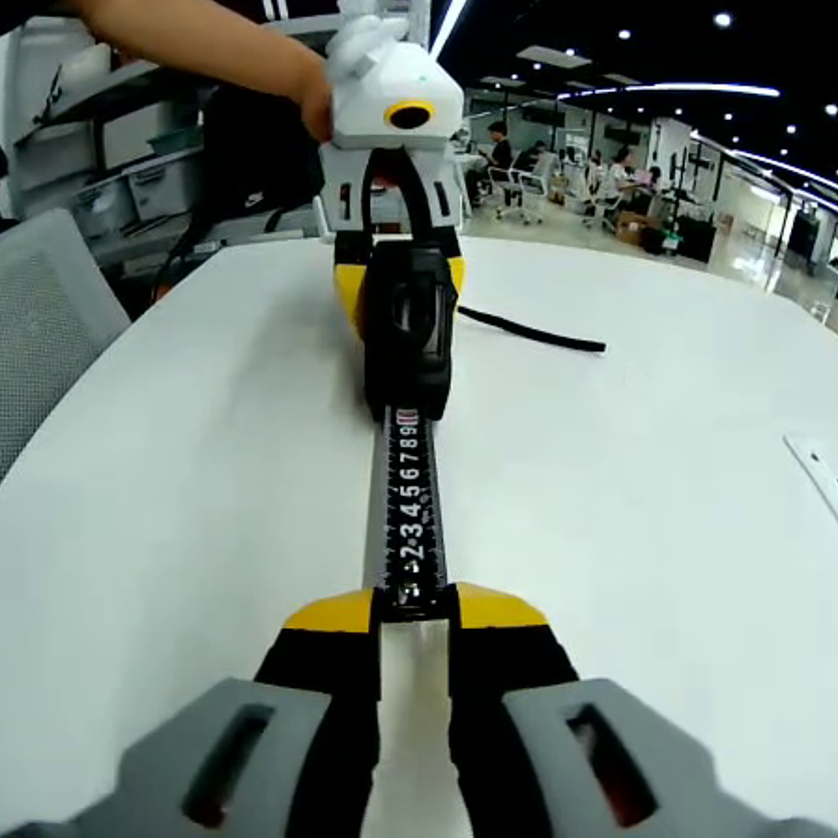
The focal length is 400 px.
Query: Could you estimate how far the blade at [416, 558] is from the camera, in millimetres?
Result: ~131 mm
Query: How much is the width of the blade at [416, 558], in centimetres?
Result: ~2.0 cm
